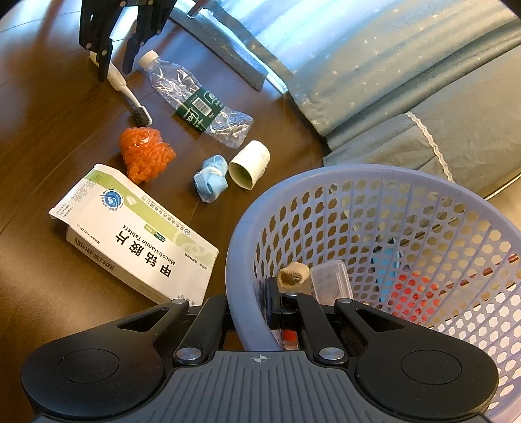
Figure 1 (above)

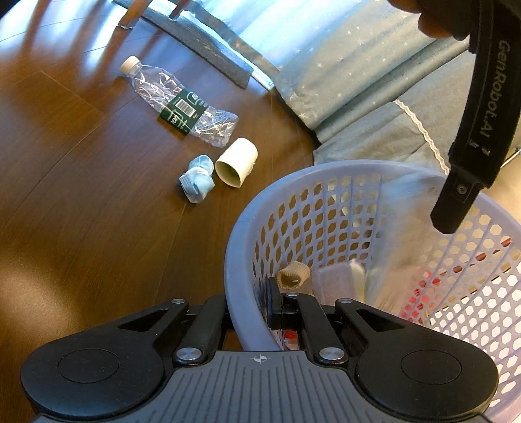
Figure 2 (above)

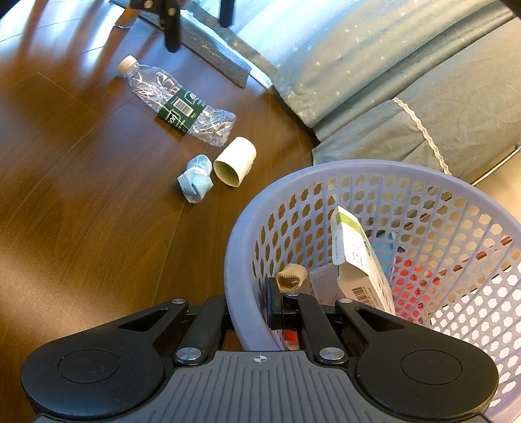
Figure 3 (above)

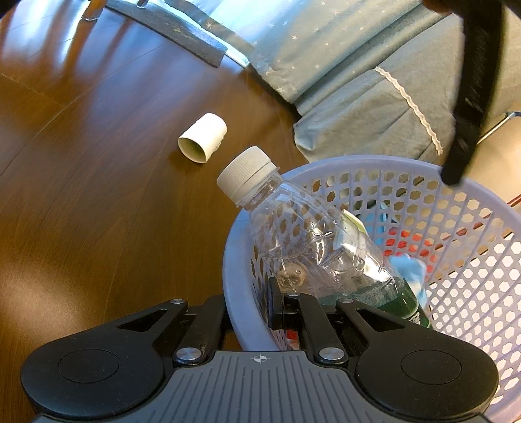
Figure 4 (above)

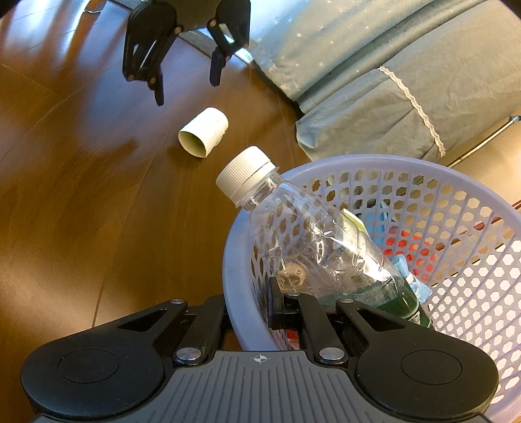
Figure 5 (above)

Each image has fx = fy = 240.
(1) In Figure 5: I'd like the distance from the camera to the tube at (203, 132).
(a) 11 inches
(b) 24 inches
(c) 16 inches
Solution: a
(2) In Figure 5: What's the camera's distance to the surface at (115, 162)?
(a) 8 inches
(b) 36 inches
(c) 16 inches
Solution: a
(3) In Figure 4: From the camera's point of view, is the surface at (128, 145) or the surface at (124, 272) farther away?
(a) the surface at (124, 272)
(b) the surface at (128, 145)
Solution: b
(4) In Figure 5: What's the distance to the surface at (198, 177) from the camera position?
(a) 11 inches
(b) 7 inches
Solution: a
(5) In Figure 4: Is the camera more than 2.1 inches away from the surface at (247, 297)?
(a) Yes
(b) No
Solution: a
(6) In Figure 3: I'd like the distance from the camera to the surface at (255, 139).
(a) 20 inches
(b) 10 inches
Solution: a
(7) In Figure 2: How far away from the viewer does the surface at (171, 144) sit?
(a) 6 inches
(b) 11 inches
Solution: b
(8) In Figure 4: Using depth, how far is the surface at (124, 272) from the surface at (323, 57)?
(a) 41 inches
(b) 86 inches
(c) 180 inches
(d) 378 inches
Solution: a
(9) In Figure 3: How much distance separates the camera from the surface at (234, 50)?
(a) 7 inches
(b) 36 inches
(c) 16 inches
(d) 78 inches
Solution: b
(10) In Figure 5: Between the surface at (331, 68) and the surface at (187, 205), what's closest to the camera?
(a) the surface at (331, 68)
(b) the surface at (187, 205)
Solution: b
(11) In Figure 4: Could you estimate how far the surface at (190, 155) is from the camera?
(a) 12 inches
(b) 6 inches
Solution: a
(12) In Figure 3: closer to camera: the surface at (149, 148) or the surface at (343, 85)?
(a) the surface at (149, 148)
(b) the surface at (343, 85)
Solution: a
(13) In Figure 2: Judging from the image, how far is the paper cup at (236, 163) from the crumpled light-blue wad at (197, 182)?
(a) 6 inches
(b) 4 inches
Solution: b
